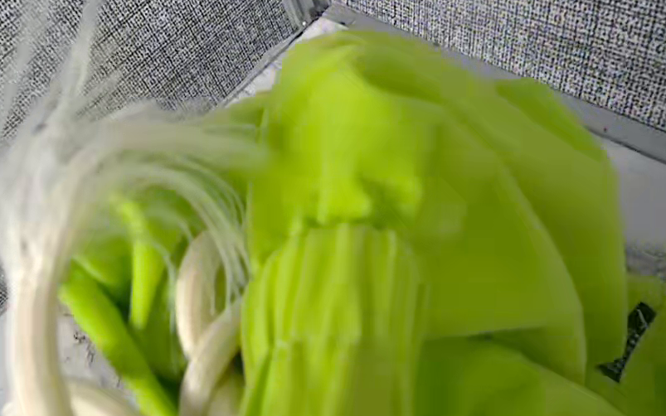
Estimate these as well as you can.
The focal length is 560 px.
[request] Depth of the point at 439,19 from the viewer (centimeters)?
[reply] 49.9 centimetres
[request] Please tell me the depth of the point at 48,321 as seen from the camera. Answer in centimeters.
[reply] 7.4 centimetres
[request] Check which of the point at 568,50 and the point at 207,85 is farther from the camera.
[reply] the point at 207,85
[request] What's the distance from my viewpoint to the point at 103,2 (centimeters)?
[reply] 48.5 centimetres
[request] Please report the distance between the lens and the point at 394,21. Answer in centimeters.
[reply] 54.5 centimetres
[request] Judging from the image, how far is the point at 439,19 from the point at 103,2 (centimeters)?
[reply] 30.9 centimetres
